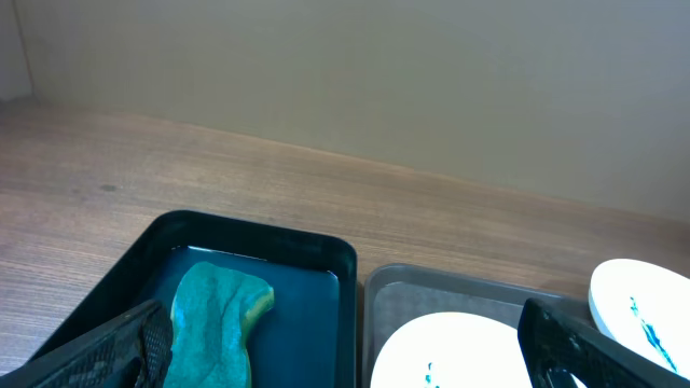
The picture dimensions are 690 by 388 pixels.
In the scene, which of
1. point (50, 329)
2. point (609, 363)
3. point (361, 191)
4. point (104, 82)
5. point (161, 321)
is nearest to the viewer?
point (609, 363)

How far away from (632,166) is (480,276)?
1.406 feet

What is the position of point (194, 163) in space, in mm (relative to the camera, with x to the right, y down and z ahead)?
(-211, -44, 489)

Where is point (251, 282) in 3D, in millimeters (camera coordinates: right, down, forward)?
(-75, 70, 279)

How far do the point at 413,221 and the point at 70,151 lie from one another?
1.511ft

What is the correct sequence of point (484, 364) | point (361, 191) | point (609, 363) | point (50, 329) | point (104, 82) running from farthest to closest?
1. point (104, 82)
2. point (361, 191)
3. point (484, 364)
4. point (50, 329)
5. point (609, 363)

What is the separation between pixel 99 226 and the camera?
346 mm

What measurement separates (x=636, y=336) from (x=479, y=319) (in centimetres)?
17.3

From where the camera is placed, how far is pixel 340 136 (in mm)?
601

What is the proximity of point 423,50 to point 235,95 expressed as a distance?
305 millimetres

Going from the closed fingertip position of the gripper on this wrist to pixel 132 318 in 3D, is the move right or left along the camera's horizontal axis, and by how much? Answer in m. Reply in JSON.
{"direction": "left", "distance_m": 0.047}

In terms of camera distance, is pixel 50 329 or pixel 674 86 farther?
pixel 674 86

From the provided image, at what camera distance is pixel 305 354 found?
0.884 feet

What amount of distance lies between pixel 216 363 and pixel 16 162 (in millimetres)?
391

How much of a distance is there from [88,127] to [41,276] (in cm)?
31.7

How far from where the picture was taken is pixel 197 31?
0.523 m

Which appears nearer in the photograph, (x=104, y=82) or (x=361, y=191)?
(x=361, y=191)

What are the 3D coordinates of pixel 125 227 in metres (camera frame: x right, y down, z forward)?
(-0.223, 0.033, 0.352)

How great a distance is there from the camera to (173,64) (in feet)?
1.801

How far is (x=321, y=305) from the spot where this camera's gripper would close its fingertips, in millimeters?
228

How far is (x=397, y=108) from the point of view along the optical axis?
571 millimetres

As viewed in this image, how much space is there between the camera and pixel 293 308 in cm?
30.3

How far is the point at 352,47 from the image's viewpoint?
1.726 ft

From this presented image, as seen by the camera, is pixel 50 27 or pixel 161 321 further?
pixel 50 27

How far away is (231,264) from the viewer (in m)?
0.331

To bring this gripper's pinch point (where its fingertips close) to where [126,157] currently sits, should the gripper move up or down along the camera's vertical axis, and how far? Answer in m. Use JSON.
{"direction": "up", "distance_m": 0.083}

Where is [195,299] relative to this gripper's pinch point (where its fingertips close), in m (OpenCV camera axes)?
(-0.108, 0.042, 0.159)
